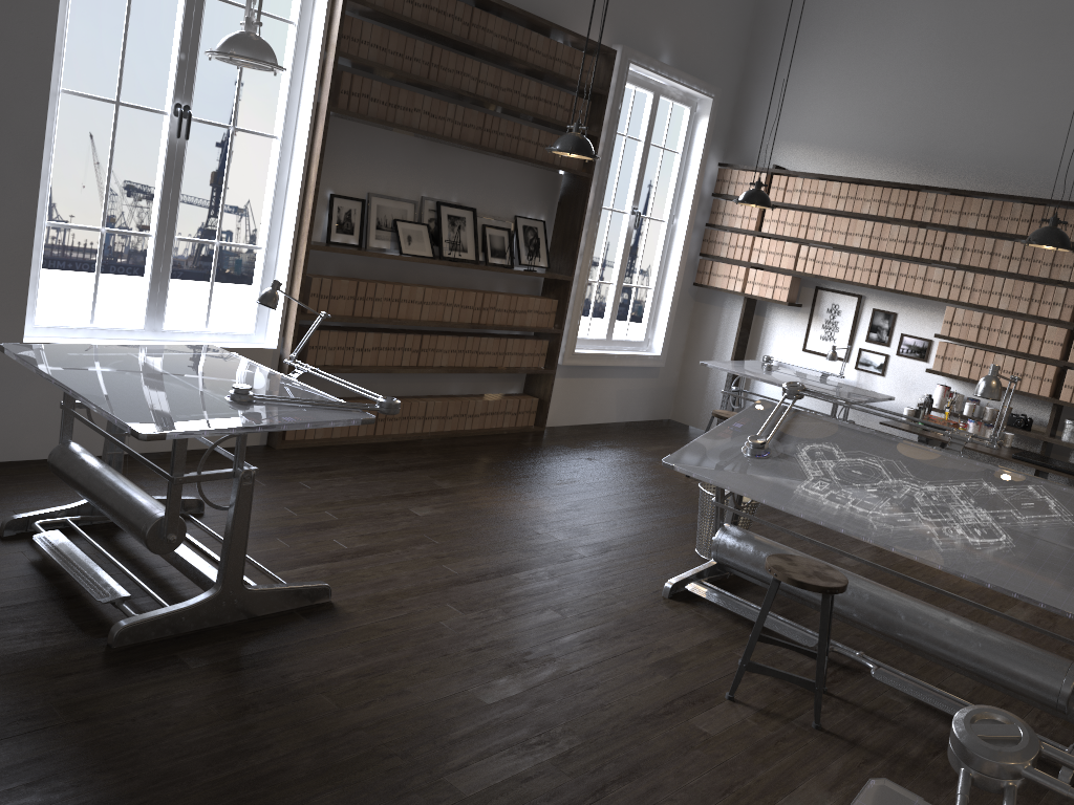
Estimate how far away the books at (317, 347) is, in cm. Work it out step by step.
Edge pixels: (322, 329), (316, 366)
Real size ≈ 23.9 cm
Size in the image = √((322 - 316)² + (366 - 329)²) = 37 px
Focal length ≈ 930 px
Depth = focal length × real size / size in the image = 930 × 23.9 / 37 = 600.7 cm
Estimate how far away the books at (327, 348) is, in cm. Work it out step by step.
Edge pixels: (330, 330), (328, 366)
Real size ≈ 22.7 cm
Size in the image = √((330 - 328)² + (366 - 330)²) = 36 px
Depth = focal length × real size / size in the image = 930 × 22.7 / 36 = 586.4 cm
